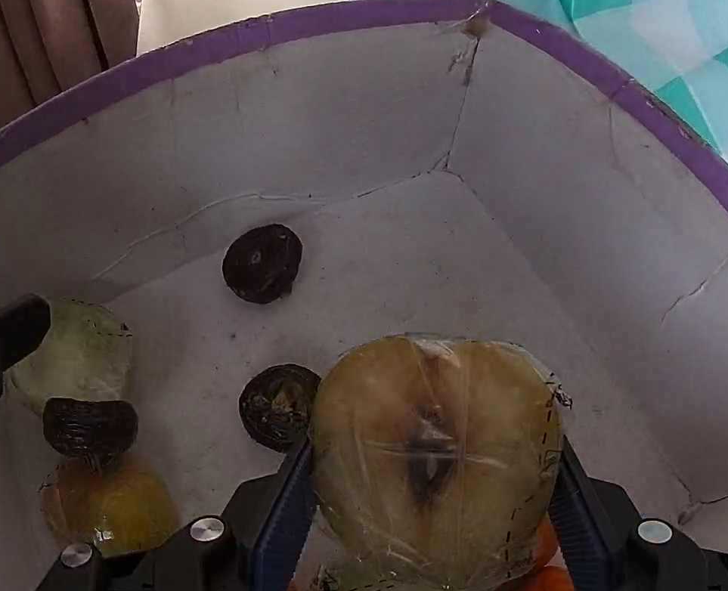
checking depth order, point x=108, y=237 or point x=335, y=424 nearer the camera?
point x=335, y=424
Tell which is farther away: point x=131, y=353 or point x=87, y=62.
point x=87, y=62
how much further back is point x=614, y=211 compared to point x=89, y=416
33 millimeters
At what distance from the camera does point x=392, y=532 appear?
96 millimeters
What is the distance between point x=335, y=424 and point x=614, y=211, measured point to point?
153 millimeters
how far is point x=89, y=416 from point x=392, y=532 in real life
123 millimeters
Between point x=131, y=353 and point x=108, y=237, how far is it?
57 millimeters
